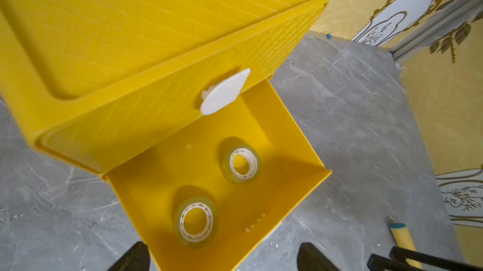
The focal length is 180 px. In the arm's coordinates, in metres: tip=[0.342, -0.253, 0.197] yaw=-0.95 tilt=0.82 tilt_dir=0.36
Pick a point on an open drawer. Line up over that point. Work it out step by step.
Open drawer: pixel (196, 222)
Where the gripper would land: (193, 232)
Error right in the picture ≈ 0.005 m
Error up in the picture ≈ 0.009 m
Picture right, in the arm's axes = (cos(yaw), sin(yaw)) = (cos(-0.95), sin(-0.95)) = (0.582, -0.813)
Picture up, in the arm's axes = (-sin(yaw), cos(yaw)) = (0.813, 0.582)
Move = error right × picture right + error up × picture up = 0.005 × (0.582, -0.813) + 0.009 × (0.813, 0.582) = (0.010, 0.001) m
New position = tip + move = (0.342, -0.253) + (0.010, 0.001) = (0.352, -0.252) m
Length of the move = √(0.010² + 0.001²) = 0.010 m
Lined up before moving (within 0.02 m)? 0.010 < 0.02, so yes
